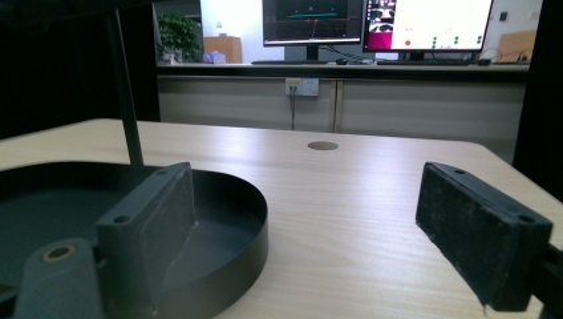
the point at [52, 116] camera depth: 105.5 cm
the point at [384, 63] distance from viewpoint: 134.6 cm
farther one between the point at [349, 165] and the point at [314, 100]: The point at [314, 100]
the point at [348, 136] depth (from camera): 51.3 cm
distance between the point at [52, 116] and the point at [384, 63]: 138.9 cm
